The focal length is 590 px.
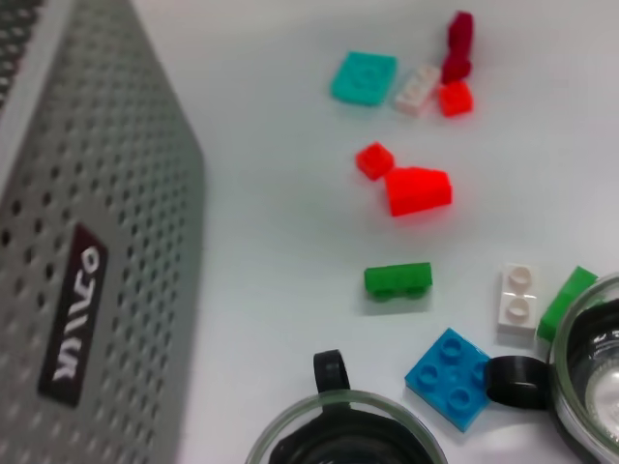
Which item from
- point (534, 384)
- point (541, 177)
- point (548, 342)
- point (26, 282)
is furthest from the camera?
point (541, 177)

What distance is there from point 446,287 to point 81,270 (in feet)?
0.539

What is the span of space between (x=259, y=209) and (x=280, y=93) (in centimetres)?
8.8

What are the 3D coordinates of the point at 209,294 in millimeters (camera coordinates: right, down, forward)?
(-49, 31, 307)

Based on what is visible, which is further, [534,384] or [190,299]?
[190,299]

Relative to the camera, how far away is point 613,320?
0.240m

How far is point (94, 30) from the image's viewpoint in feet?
0.753

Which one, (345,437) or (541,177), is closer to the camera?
(345,437)

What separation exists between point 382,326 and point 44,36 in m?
0.183

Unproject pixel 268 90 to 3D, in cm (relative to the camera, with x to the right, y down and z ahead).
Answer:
(-2.2, -9.3, 37.8)

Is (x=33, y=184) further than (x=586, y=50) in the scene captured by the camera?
No

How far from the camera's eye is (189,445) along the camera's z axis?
267 millimetres

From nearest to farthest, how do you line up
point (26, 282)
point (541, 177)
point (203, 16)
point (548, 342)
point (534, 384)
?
1. point (26, 282)
2. point (534, 384)
3. point (548, 342)
4. point (541, 177)
5. point (203, 16)

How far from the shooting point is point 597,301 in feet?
0.742

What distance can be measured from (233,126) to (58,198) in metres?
0.187

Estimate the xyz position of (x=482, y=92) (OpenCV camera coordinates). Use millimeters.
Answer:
(102, -82, 338)

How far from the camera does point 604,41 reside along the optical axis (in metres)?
0.338

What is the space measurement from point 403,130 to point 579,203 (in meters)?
0.100

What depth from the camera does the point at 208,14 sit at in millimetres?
434

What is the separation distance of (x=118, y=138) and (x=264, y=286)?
0.349 feet

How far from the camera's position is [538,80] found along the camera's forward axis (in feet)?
1.093

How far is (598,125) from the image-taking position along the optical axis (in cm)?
30.9

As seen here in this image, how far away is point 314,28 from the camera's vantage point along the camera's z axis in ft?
1.311
